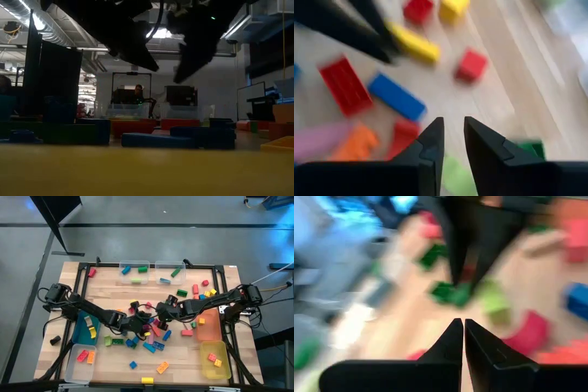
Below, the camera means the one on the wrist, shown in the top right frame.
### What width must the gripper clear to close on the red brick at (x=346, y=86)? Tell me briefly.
The red brick at (x=346, y=86) measures 0.032 m across.

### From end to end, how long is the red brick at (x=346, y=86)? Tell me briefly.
A ruler laid along the red brick at (x=346, y=86) would read about 0.065 m.

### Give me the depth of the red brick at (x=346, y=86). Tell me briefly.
From the viewpoint of this photo, the red brick at (x=346, y=86) is 0.192 m away.

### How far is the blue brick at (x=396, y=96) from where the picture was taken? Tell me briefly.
In camera coordinates, the blue brick at (x=396, y=96) has a depth of 0.204 m.

